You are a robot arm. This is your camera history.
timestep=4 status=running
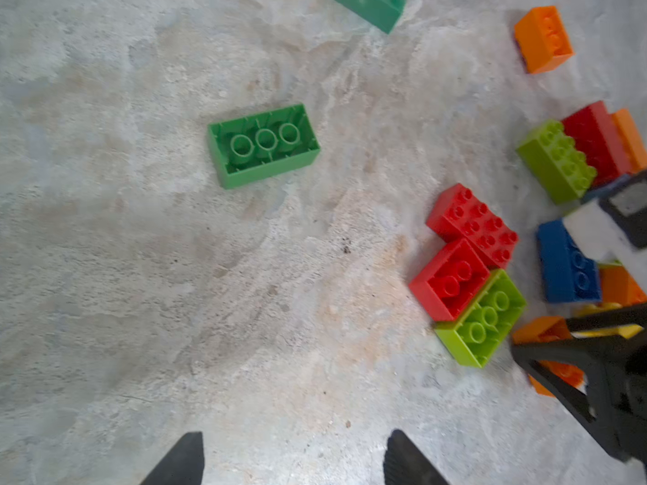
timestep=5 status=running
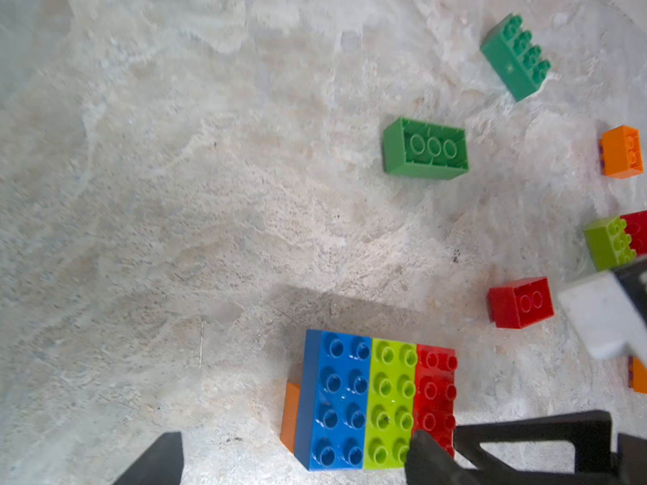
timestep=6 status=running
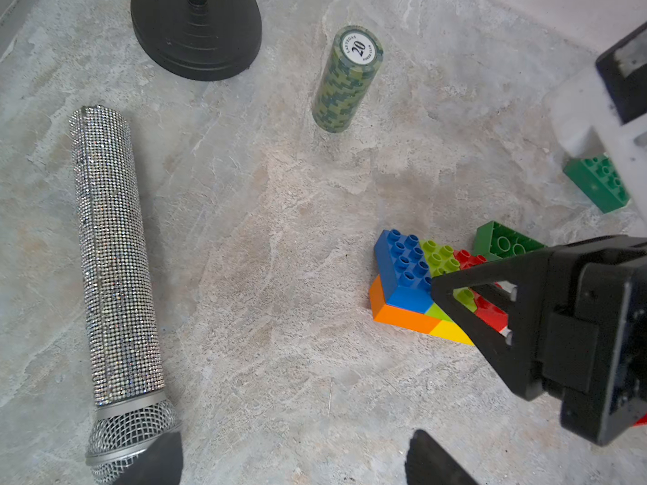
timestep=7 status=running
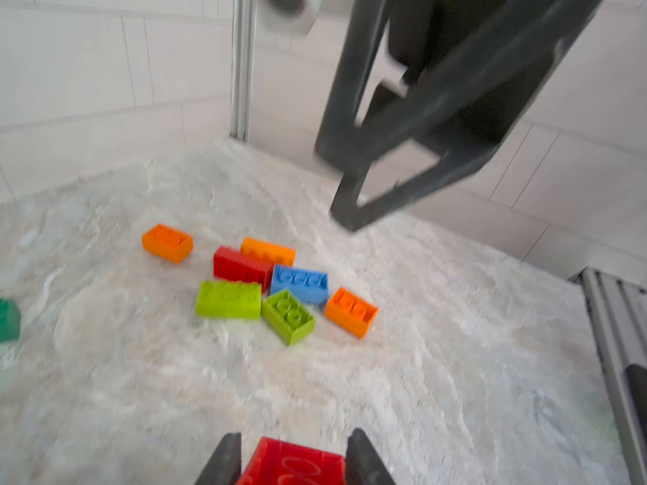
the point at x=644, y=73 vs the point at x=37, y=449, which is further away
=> point at x=644, y=73
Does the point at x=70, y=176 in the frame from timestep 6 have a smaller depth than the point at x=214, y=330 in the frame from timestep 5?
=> Nope.
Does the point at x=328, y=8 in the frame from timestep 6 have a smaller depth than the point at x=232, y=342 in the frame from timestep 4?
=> Nope.
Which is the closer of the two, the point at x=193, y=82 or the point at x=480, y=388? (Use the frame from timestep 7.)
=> point at x=480, y=388
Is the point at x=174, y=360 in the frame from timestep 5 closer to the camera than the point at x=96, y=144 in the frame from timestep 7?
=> Yep.
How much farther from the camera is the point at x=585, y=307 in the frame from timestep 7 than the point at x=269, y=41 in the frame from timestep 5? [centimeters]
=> 23.7
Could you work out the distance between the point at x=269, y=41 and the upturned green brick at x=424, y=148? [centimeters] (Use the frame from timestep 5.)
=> 12.6
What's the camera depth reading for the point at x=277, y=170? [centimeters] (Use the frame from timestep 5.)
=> 19.5
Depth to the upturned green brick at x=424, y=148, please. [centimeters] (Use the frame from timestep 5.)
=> 23.2
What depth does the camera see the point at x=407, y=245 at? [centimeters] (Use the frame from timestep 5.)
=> 23.5
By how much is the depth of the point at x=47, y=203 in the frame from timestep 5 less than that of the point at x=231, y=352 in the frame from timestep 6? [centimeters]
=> 7.7
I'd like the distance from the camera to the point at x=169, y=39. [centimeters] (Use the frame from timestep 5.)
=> 17.7
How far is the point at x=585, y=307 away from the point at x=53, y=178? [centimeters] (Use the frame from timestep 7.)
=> 76.9
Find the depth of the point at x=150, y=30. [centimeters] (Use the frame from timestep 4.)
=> 19.8
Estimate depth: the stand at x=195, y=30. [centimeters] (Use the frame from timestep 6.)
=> 26.7
